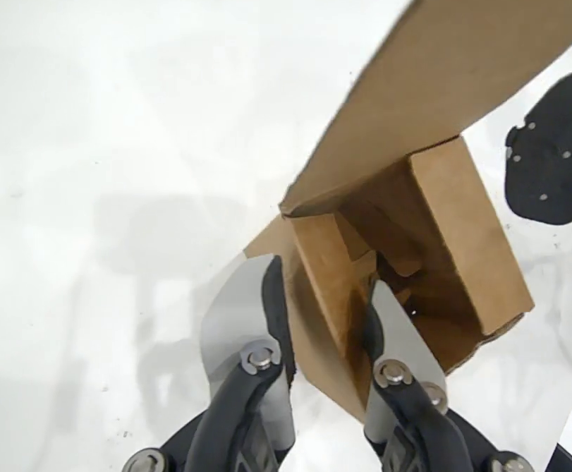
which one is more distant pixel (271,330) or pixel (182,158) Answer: Pixel (182,158)
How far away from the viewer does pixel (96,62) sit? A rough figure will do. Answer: About 7 inches
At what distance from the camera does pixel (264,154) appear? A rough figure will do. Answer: About 8 inches
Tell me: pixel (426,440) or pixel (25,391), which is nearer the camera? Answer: Pixel (426,440)
